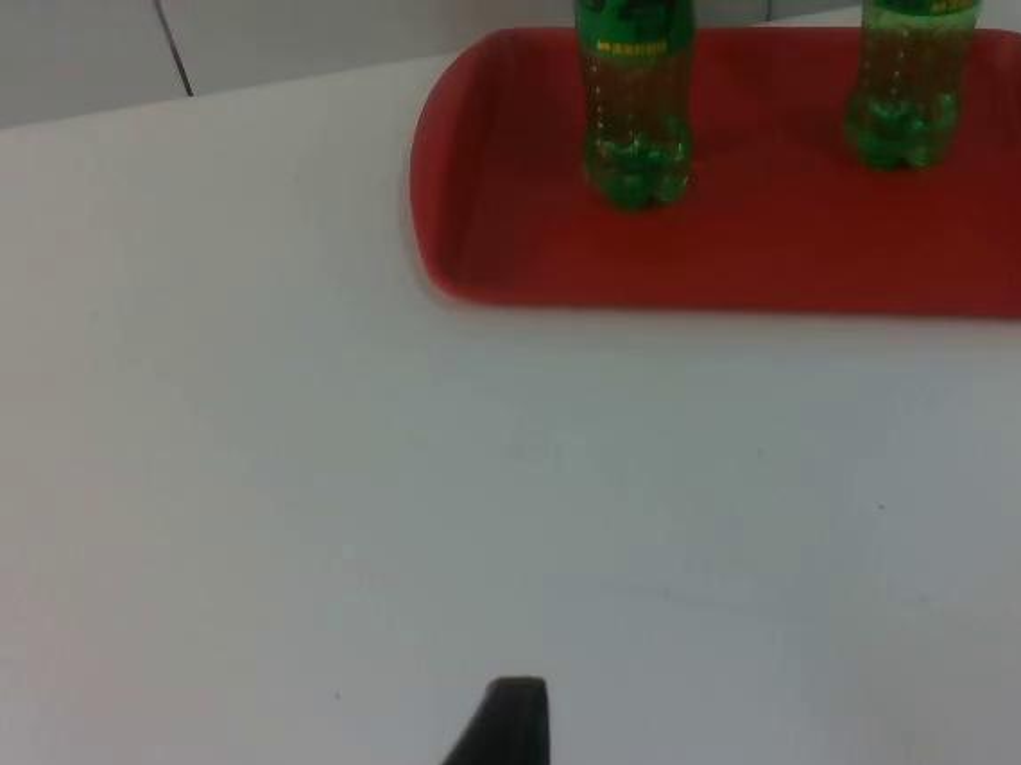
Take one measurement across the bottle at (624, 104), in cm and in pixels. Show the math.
Real span ~ 5.4 cm
Edge pixels: (588, 104), (688, 104)
Span in the image = 688 - 588 = 100 px
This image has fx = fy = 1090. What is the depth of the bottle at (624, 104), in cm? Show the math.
Depth = focal length * real span / span in the image = 1090 * 5.4 / 100 = 58.9 cm
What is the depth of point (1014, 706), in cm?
42.7
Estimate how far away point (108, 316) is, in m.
0.587
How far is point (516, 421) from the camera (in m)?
0.528
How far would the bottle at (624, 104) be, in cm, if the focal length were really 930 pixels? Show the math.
Depth = focal length * real span / span in the image = 930 * 5.4 / 100 = 50.2 cm
